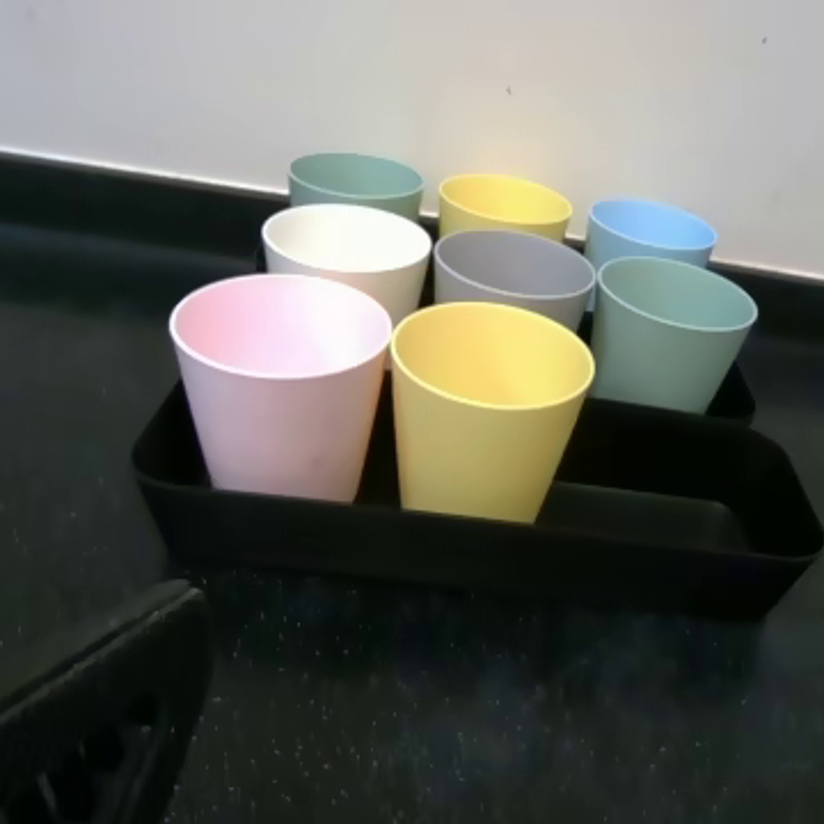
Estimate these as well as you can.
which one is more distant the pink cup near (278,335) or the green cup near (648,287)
the green cup
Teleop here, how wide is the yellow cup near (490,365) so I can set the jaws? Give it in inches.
approximately 2.6 in
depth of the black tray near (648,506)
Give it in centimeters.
approximately 34.8 cm
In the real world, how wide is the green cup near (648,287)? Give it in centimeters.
approximately 6.6 cm
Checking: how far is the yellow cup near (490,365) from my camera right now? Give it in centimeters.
approximately 30.6 cm
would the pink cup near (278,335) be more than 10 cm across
no
